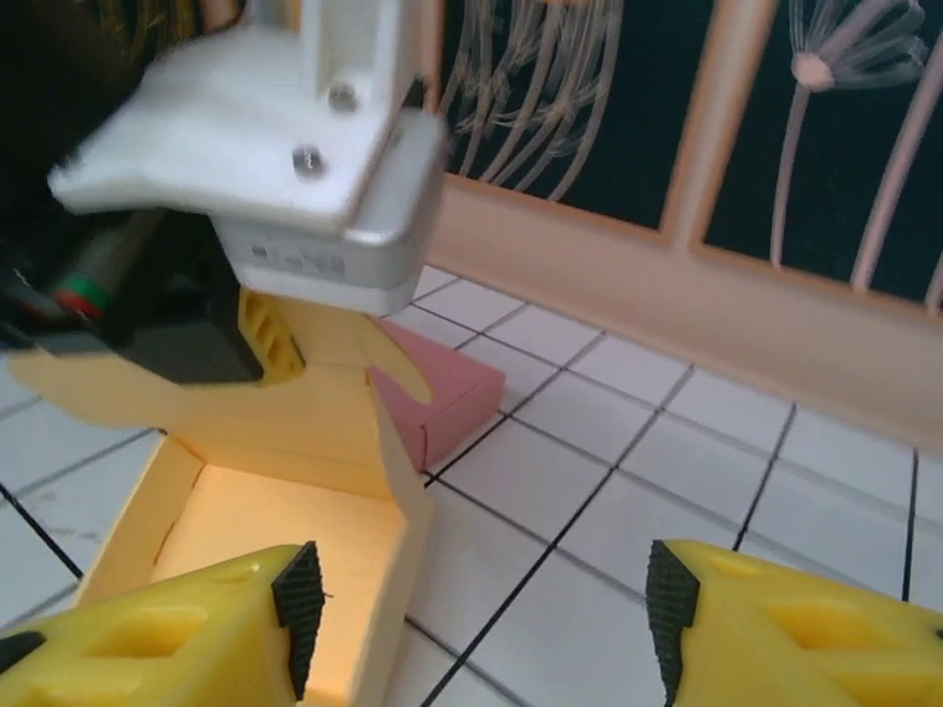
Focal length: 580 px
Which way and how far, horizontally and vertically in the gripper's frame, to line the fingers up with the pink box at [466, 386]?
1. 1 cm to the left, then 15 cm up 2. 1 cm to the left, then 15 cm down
2
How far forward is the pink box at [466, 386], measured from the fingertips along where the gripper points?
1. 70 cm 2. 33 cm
2
